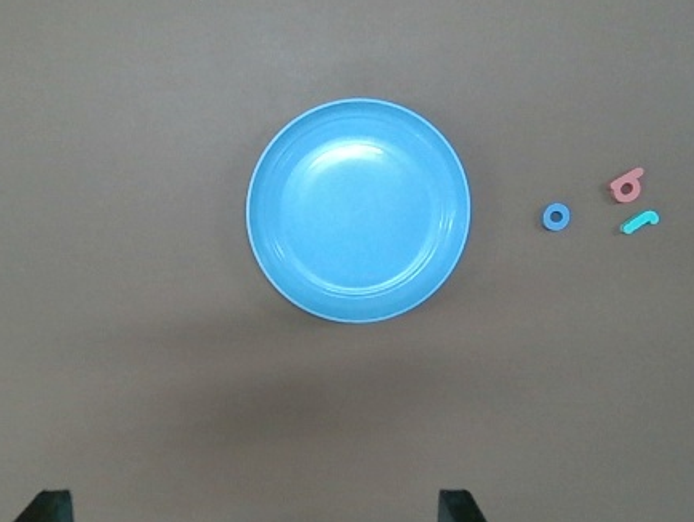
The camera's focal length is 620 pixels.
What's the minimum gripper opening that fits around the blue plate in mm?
Roughly 196 mm
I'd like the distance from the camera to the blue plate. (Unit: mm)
Roughly 566 mm
